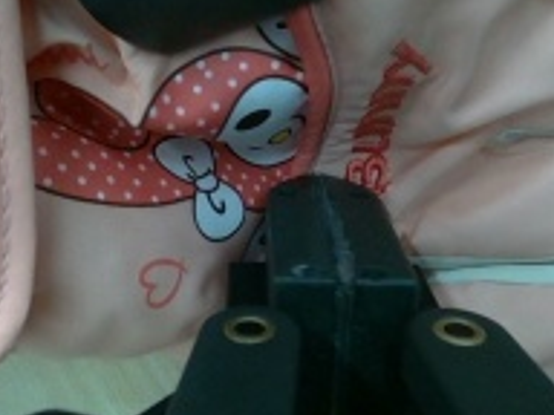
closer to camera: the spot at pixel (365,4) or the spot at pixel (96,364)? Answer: The spot at pixel (365,4)
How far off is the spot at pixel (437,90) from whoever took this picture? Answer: ~88 millimeters
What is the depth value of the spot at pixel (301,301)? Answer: ~74 millimeters
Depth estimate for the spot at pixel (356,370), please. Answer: ~77 millimeters
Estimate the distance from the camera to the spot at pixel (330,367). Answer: ~77 millimeters
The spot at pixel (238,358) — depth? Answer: ~64 millimeters
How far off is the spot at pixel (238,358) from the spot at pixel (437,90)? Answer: ~47 millimeters
